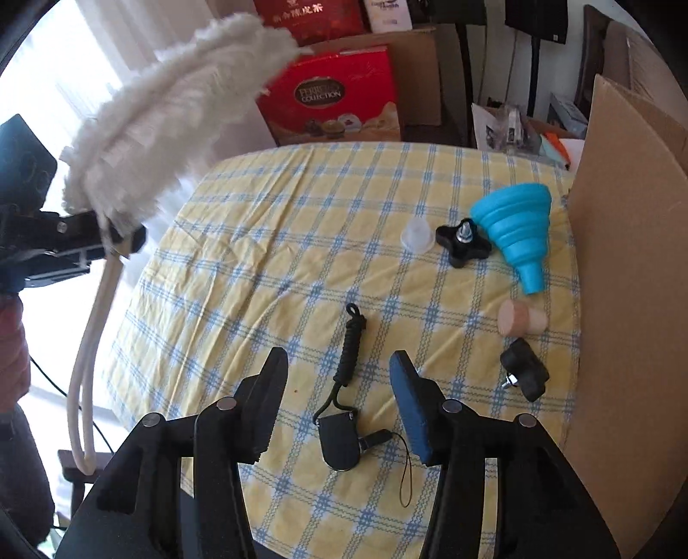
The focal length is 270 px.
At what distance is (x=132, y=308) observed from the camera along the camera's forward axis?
0.265m

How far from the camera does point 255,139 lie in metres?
0.489

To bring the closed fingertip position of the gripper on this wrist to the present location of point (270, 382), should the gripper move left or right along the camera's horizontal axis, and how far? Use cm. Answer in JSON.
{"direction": "left", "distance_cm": 2.6}

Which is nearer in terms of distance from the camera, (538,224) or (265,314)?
(538,224)

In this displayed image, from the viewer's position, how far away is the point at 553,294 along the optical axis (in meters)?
0.148

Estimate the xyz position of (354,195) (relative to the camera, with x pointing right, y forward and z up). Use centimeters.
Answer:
(1.7, 24.0, 8.5)

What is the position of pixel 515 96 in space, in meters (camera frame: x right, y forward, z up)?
(0.604, 0.566, 0.643)

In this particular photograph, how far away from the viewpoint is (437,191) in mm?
217

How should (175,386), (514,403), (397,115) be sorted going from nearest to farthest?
(514,403), (175,386), (397,115)

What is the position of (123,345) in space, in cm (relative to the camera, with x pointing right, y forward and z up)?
(-26.2, 24.0, -7.4)

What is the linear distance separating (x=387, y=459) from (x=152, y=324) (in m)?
0.262

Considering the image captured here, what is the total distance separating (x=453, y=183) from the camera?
217mm

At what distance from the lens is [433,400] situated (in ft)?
0.253

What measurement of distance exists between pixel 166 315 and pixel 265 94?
1.729 feet

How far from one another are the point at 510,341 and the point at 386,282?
9.8cm

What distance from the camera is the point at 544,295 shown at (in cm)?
15.0

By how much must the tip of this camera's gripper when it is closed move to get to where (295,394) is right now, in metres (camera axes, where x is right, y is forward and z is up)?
(-0.029, 0.037, -0.037)

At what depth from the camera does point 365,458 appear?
0.135 m

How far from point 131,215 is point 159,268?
22.5 centimetres

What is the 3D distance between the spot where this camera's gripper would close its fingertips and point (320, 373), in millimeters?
48

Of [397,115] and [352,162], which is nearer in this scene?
[352,162]

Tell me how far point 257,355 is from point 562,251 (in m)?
0.259

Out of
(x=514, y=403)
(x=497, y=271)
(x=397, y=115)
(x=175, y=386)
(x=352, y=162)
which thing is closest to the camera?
(x=514, y=403)

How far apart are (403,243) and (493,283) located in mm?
75

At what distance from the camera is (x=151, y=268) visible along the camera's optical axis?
286mm

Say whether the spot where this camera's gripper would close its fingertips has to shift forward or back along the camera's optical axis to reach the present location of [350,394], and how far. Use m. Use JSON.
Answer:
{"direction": "forward", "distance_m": 0.029}

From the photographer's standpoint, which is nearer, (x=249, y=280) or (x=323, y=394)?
(x=323, y=394)
